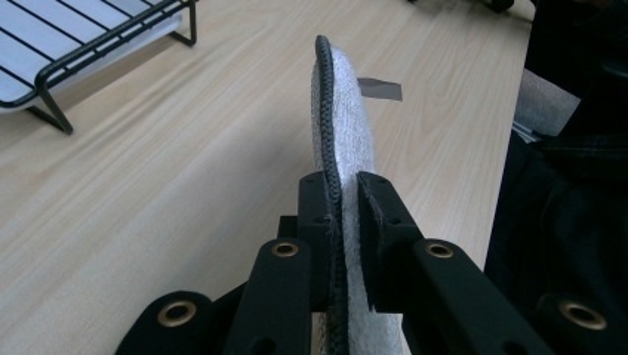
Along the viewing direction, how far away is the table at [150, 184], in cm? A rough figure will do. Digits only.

18

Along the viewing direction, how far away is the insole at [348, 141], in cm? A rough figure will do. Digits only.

12

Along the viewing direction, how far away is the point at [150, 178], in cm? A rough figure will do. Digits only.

18

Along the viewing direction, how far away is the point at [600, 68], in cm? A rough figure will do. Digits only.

37

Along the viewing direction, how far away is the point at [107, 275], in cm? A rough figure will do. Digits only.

15

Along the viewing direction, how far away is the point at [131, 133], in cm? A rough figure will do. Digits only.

19

